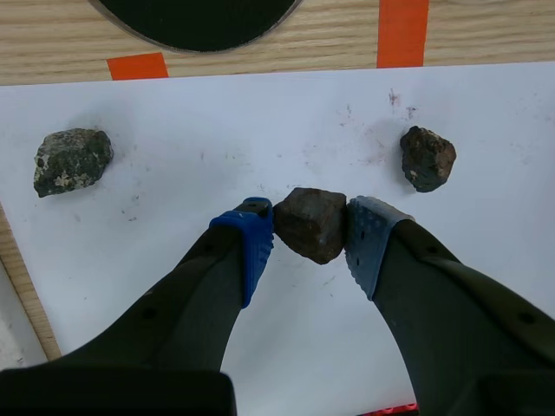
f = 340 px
Question: After rotating this photo by 180 degrees, is the grey-green rock at column 72, row 161 to the left or right of the dark reddish rock at column 427, row 158?
Options: left | right
Answer: right

Question: Suppose the image were accidentally flipped horizontally. Would the grey-green rock at column 72, row 161 then show up to the left or right of the dark reddish rock at column 427, row 158?
Options: left | right
Answer: right

